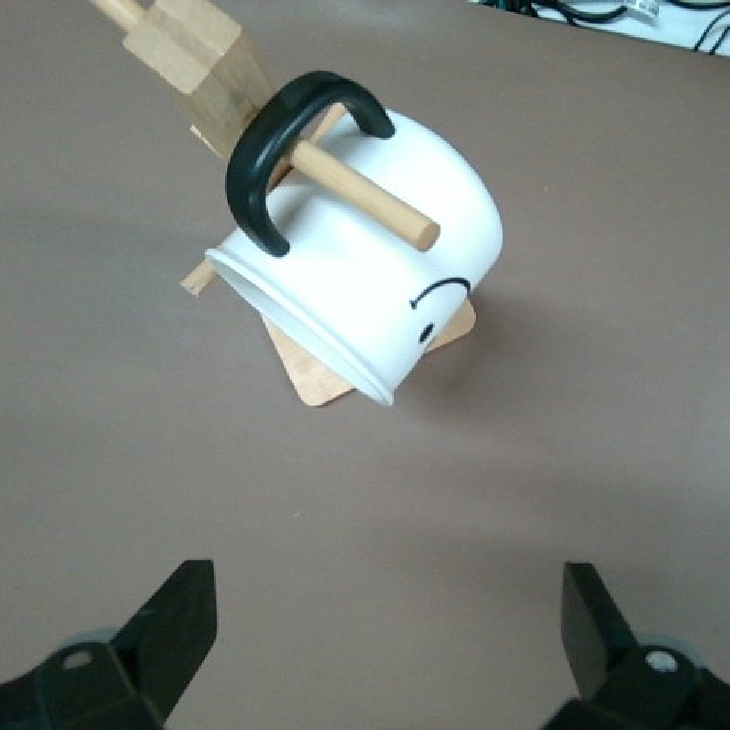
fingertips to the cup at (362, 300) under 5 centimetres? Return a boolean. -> False
